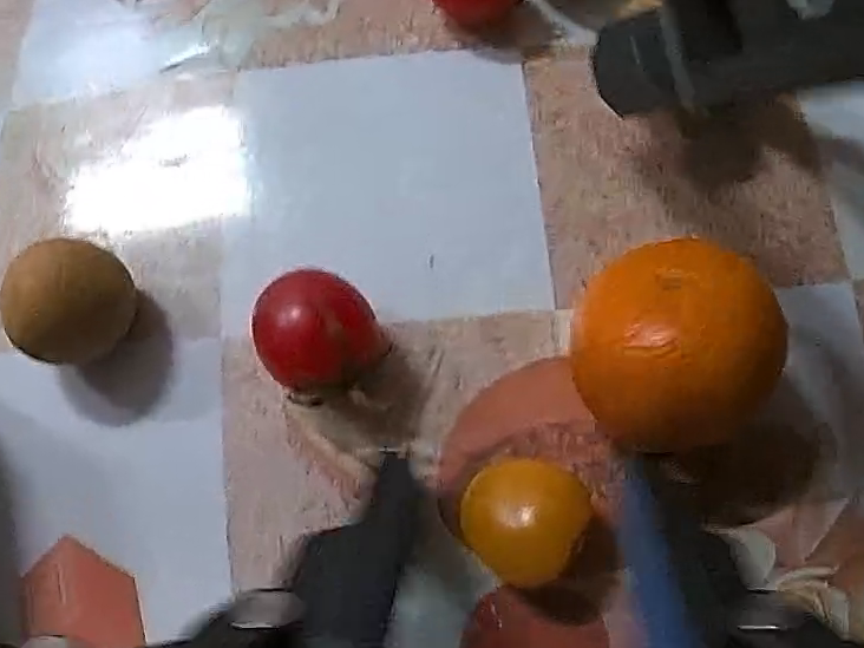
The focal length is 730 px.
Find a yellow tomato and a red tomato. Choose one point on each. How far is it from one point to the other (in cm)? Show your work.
Yellow tomato: pixel (523, 522), depth ≈ 11.2 cm
Red tomato: pixel (315, 327), depth ≈ 11.8 cm
Gap across the image ≈ 4.6 cm
Depth gap = 11.8 − 11.2 = 0.6 cm
Straight-line distance = √(gap across the image² + depth gap²) = √(4.6² + 0.6²) = 4.6 cm
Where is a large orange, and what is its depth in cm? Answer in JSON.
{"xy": [676, 346], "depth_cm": 10.9}
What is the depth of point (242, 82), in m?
0.155
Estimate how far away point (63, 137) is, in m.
0.148
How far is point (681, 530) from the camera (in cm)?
9.3
